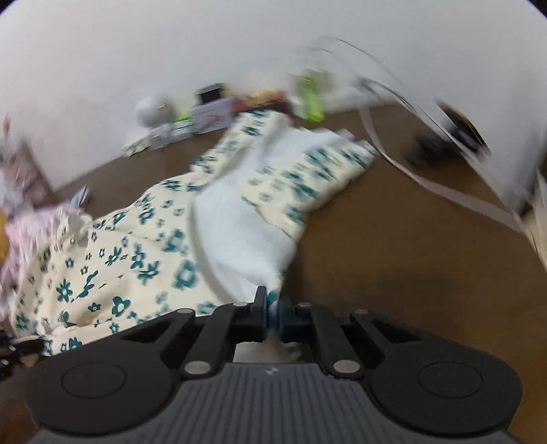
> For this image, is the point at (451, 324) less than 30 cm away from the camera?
Yes
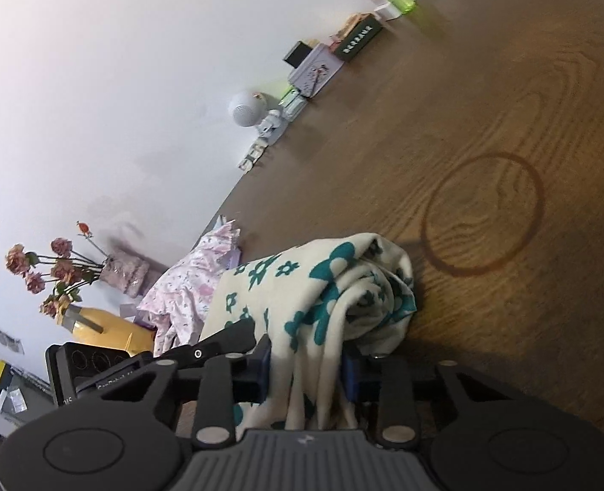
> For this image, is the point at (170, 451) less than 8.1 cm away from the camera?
Yes
